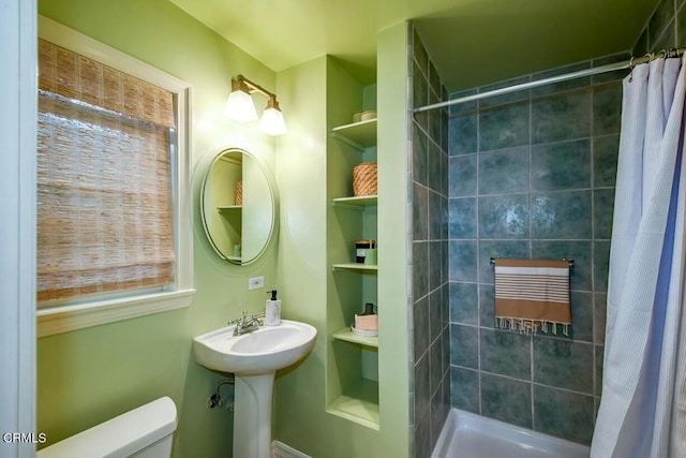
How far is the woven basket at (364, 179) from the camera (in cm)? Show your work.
Edge pixels: (365, 162), (365, 196)
Actual size ≈ 20.2 cm
Size in pixels = 196 - 162 = 34 px
Focal length ≈ 290 px
Distance = focal length * actual size / size in pixels = 290 * 20.2 / 34 = 172.3 cm
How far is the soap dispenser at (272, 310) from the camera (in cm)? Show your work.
Edge pixels: (275, 289), (271, 326)
Actual size ≈ 21.3 cm
Size in pixels = sqrt((275 - 271)^2 + (326 - 289)^2) = 37 px
Distance = focal length * actual size / size in pixels = 290 * 21.3 / 37 = 166.9 cm
